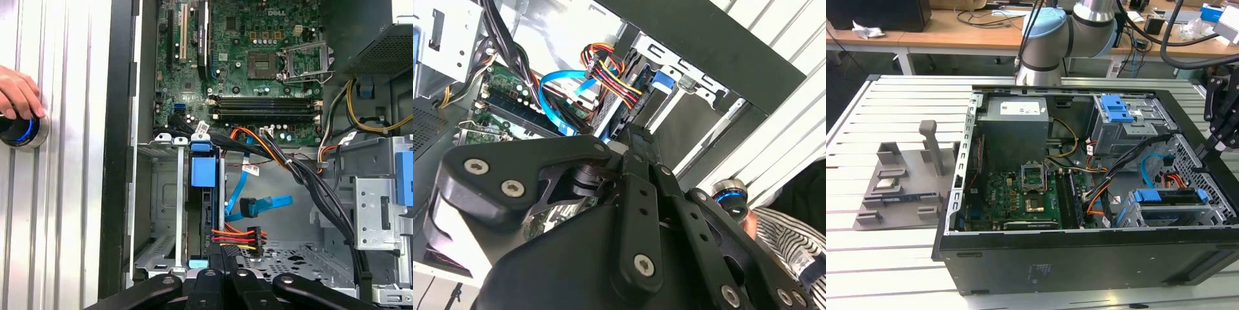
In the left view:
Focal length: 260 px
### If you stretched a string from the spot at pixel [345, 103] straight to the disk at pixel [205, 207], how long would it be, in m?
I'd say 0.283m.

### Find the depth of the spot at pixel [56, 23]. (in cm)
Roughly 41.7cm from the viewpoint.

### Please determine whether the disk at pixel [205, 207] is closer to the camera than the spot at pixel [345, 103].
Yes.

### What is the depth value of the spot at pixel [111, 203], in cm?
It's roughly 21.4cm from the lens.

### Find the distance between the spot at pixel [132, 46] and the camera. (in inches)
I'd estimate 9.0in.

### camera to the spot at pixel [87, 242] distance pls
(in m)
That's 0.388m.

